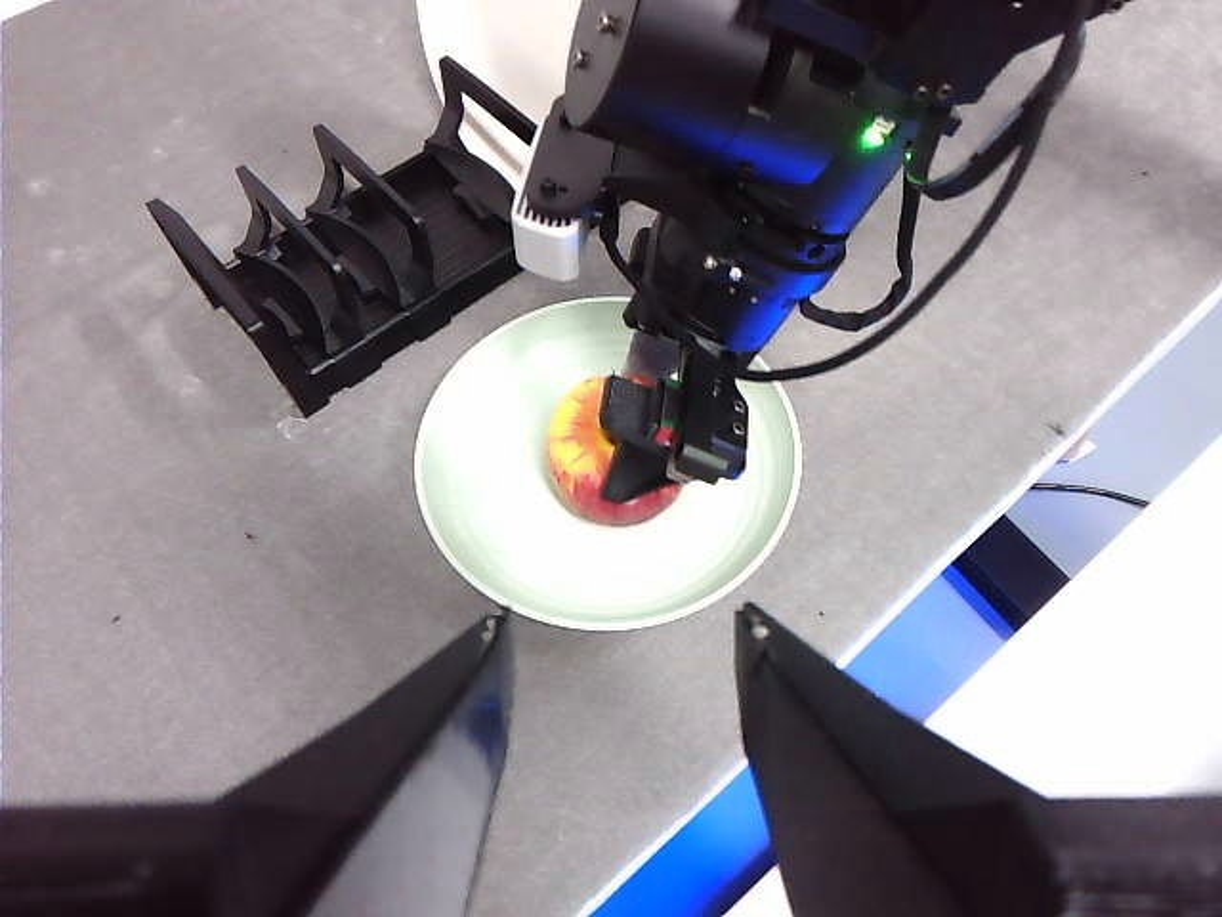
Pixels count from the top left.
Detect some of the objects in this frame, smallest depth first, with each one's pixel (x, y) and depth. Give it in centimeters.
red yellow apple: [579, 451]; 42.7 cm
light green plate: [487, 499]; 46.2 cm

